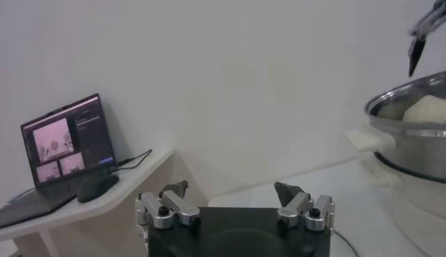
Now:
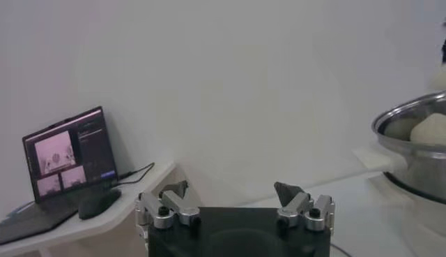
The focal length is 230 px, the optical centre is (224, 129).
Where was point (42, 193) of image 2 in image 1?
[42, 180]
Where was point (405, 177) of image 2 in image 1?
[394, 156]
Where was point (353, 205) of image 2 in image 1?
[347, 189]
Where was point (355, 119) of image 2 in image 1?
[351, 105]
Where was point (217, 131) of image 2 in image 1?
[214, 118]
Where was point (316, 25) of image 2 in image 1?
[313, 10]
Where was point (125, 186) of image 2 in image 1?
[123, 171]
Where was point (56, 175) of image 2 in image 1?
[55, 162]
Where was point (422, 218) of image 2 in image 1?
[409, 195]
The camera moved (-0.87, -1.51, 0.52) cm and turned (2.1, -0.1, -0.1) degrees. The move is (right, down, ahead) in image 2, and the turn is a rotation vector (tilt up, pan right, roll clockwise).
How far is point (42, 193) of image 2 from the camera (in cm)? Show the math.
In image 1: (42, 180)
Lens distortion: small
Without the rotation = (42, 180) rotated by (-2.1, 0.1, 0.1) degrees = (41, 189)
Parallax in y = 189 − 193 = -4 px, too small to triangulate
Estimated depth ≈ 80.8 cm
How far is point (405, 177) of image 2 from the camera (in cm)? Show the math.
In image 1: (394, 156)
Lens distortion: small
Without the rotation = (394, 156) rotated by (-2.1, 0.1, 0.1) degrees = (395, 165)
Parallax in y = 165 − 177 = -12 px
Pixels from centre = 165 − 129 = 36 px
Depth = (focal length × move down − pixels from centre × move ahead) / parallax = (230 × (-1.51) − 36 × 0.52) / (-12) = (-347.3 − 18.72) / (-12) = -366.02 / (-12) = 30.5 cm
